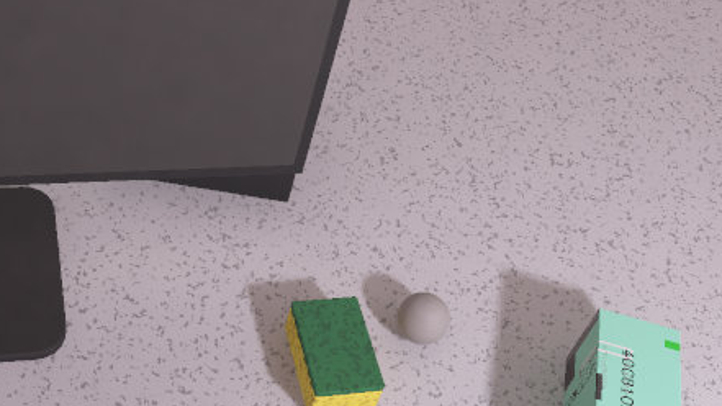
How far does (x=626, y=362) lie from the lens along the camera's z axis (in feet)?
3.005

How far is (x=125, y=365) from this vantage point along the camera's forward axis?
0.898m

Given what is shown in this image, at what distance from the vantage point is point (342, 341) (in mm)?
918

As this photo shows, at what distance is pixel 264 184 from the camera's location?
3.361 feet

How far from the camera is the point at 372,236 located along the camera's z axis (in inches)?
40.93

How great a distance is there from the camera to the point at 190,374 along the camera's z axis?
0.907 metres

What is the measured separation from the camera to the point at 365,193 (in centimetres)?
107.1

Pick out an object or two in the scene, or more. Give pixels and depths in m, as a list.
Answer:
- sponge [333,356]: 0.907 m
- ball [423,318]: 0.946 m
